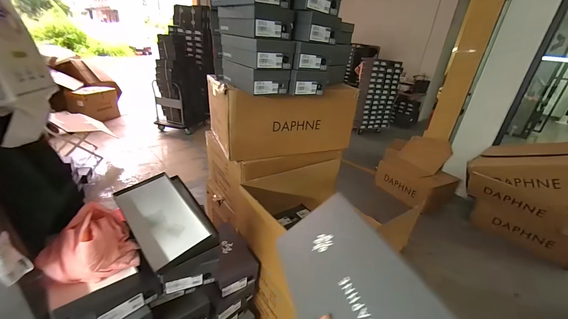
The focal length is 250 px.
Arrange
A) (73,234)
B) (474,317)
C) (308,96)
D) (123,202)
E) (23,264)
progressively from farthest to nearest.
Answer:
1. (474,317)
2. (308,96)
3. (123,202)
4. (73,234)
5. (23,264)

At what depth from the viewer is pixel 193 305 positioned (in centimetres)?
81.8

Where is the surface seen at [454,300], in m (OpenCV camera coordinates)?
(1.316, 1.086, 1.909)

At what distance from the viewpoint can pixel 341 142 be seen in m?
1.323

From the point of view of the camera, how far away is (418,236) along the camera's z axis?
218.4 centimetres

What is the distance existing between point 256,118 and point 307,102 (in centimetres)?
24.9

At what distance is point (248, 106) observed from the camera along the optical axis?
3.398 ft

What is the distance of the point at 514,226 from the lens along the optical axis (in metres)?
2.060

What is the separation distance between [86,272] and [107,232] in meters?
0.097

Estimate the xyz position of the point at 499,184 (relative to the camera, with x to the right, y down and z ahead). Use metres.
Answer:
(1.752, 0.205, 2.016)

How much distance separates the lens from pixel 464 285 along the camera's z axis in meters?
1.909

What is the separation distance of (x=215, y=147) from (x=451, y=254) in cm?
209.0

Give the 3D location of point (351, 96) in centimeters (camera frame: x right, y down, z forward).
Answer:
(33.1, -30.7, 121.2)

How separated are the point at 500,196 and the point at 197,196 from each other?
2792mm

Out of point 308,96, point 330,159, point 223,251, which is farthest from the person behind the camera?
point 330,159

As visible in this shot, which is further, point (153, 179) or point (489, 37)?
point (489, 37)

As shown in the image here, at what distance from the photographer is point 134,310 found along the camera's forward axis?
669mm

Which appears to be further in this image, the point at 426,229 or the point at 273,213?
the point at 426,229

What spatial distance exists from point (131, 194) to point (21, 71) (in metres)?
0.408

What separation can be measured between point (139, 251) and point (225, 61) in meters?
0.811

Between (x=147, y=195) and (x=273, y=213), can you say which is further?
(x=273, y=213)

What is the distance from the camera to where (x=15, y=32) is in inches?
19.77

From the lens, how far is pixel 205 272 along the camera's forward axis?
2.463ft
